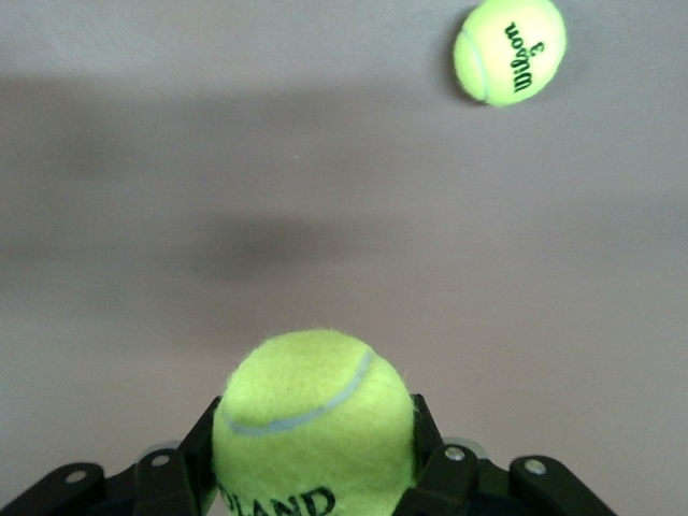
The distance separating the surface at (552, 190) and the surface at (599, 157) is roughly 42 mm.
The distance separating the surface at (474, 294) and the surface at (18, 263) is roughly 459 mm.
The distance separating the surface at (273, 466) and the surface at (421, 299) is roughly 309 mm.
The camera sees the surface at (599, 157) at a depth of 330 mm.
In the depth comparison of the surface at (474, 294) and the surface at (643, 17), the closer one is the surface at (643, 17).
Of the surface at (421, 299) and the surface at (273, 466), the one nearer the lens is the surface at (273, 466).
The camera sees the surface at (552, 190) at a depth of 345 mm.
